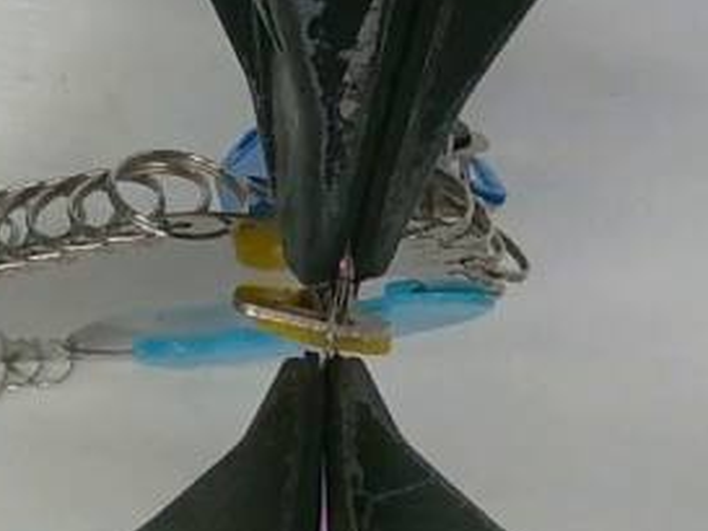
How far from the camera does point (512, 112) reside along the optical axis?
300 mm

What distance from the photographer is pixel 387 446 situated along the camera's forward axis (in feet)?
0.348

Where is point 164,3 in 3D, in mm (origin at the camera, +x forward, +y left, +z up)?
(271, 51, 70)

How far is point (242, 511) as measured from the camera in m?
0.088

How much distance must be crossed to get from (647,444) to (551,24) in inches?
5.69

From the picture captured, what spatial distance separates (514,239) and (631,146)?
0.046 m

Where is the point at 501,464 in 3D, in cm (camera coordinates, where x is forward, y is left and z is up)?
(33.2, -4.8, -6.5)

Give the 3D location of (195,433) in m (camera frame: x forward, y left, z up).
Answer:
(0.305, 0.048, -0.051)

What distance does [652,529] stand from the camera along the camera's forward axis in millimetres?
352

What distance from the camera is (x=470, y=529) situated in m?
0.085

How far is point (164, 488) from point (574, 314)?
139 mm

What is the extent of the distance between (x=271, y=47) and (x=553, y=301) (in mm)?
208

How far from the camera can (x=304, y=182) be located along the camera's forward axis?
0.401 feet

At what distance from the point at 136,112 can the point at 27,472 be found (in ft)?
0.366

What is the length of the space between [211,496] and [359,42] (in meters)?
0.046

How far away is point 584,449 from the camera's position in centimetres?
33.7

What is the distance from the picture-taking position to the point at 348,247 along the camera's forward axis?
0.136 metres

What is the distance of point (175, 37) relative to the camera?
27.4 cm
